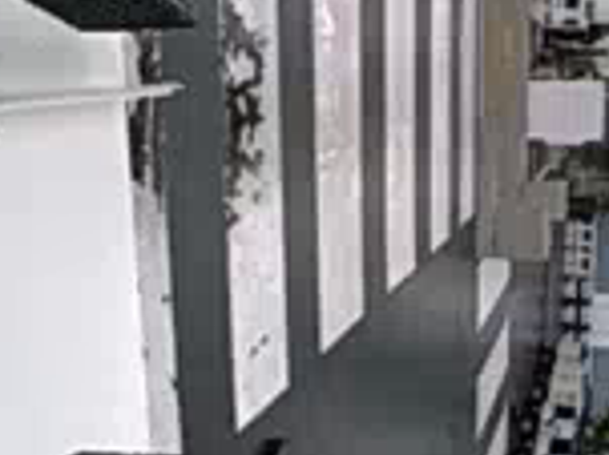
Prompt: distance camera the surface at (203, 26)
Measure in metres. Return JSON.
Response: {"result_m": 2.39}

Prompt: Give me the direct distance from the surface at (360, 175) to the surface at (469, 428). Measure in metres. Return JSON.
Response: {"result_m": 3.52}

Prompt: Depth-wise, which is further back, the surface at (191, 299) or the surface at (598, 90)? Return JSON.
Response: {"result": "surface at (598, 90)"}

Prompt: Camera distance of the surface at (506, 58), in metres? Return JSON.
Response: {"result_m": 6.99}

Prompt: Of the surface at (469, 428) and the surface at (405, 308), which is a longer way from the camera? Return JSON.
Response: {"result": "surface at (469, 428)"}

Prompt: i need the depth for the surface at (360, 175)
Measure in metres. Return JSON.
Response: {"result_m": 3.72}

